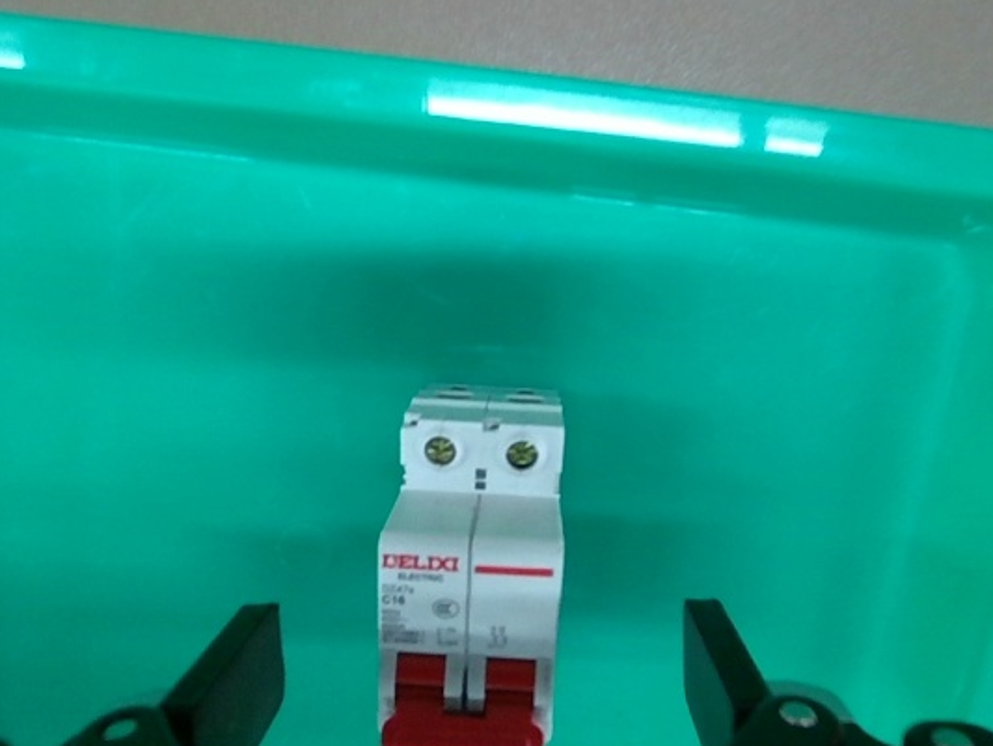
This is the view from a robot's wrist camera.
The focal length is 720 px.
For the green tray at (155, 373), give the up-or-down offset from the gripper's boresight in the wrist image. Shift 5 cm up to line up.
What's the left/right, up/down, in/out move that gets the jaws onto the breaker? 0 cm left, 2 cm up and 2 cm back in the gripper frame.
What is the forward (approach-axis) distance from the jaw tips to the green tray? 4 cm forward.
